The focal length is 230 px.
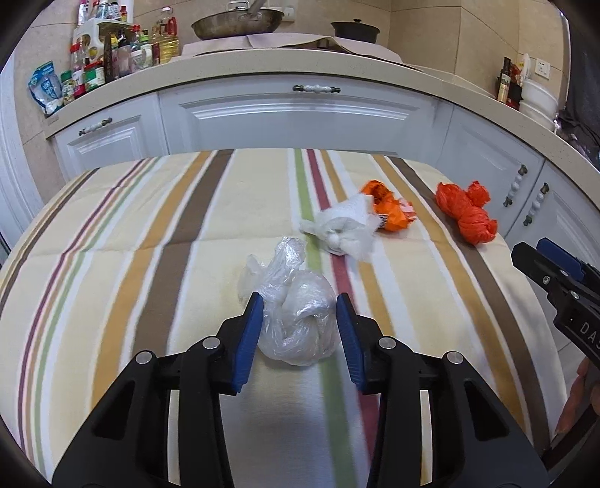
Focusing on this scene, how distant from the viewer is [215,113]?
18.73 inches

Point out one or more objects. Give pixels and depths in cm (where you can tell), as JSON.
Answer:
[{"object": "white wad", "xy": [344, 229], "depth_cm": 17.2}, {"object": "orange wrapper", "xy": [389, 207], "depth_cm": 19.4}, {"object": "clear plastic bag", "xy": [296, 319]}, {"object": "table", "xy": [113, 262], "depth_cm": 16.6}]

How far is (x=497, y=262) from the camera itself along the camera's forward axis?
188 millimetres

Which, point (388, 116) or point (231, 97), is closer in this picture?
point (231, 97)

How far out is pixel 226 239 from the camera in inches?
7.68

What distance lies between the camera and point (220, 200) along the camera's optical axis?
9.39 inches

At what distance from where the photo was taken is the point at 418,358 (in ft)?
0.228

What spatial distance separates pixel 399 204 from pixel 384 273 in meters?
0.071

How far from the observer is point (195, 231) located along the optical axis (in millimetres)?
201

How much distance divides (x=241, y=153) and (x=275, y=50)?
294 mm

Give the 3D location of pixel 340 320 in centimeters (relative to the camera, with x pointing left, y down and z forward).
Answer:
(-1.9, 3.7, 10.6)

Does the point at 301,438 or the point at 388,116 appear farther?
the point at 388,116

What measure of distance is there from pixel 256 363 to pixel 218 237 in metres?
0.116

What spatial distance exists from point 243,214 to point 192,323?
0.389 ft

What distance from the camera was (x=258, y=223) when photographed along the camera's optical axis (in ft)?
0.696

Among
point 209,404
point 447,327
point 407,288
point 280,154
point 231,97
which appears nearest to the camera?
point 209,404

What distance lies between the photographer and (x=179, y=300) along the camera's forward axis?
0.149 meters

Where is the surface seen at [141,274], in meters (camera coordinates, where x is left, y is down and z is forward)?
(0.135, 0.026, 0.161)
